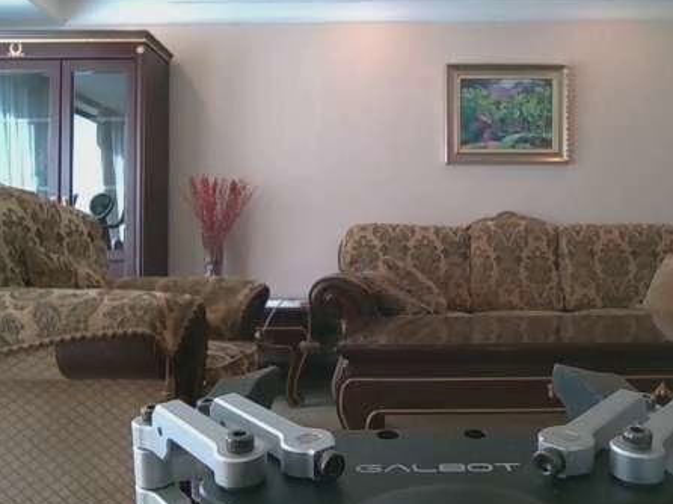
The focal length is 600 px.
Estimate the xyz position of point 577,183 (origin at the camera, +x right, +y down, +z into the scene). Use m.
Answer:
(1.514, -0.430, 3.612)

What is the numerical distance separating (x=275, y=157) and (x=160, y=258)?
93.2 centimetres

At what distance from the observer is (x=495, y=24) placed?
12.072 ft

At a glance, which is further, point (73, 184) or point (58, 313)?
point (73, 184)

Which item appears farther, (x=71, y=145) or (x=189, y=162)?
(x=189, y=162)

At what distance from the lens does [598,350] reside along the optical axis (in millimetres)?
1612

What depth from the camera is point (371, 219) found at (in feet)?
12.220

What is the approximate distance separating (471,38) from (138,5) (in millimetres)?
2137

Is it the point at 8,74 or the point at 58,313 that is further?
the point at 8,74

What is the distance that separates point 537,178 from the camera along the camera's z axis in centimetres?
363.8

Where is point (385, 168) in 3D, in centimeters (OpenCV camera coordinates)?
(31.4, -52.5, 372.4)

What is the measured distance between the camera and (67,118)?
3474 mm

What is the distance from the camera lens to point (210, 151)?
381.7 cm

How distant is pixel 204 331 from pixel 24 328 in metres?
0.431

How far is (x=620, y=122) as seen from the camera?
3.594 m

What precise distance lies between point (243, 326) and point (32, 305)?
0.924 meters

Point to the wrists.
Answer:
(599, 433)

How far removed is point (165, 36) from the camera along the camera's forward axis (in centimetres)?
385.4
